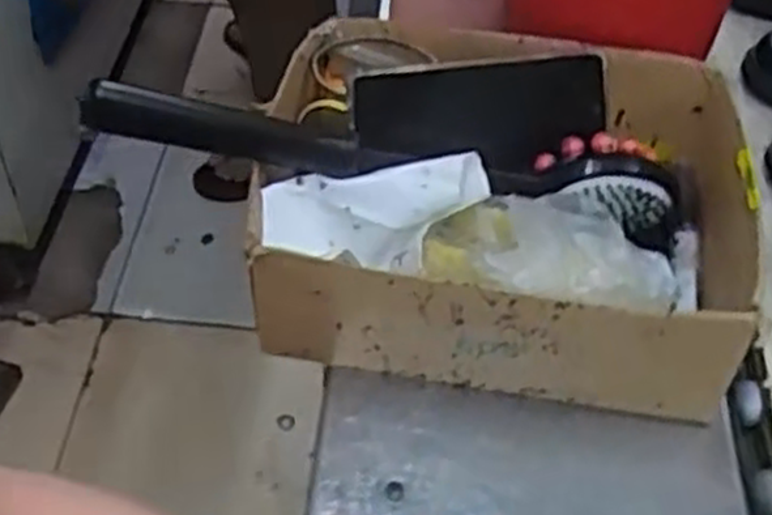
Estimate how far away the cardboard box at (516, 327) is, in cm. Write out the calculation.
Edges: (246, 219), (760, 219)
Actual span ≈ 31.2 cm
Span in pixels = 760 - 246 = 514 px
Focal length ≈ 1000 px
Depth = focal length × actual span / span in pixels = 1000 × 31.2 / 514 = 60.7 cm
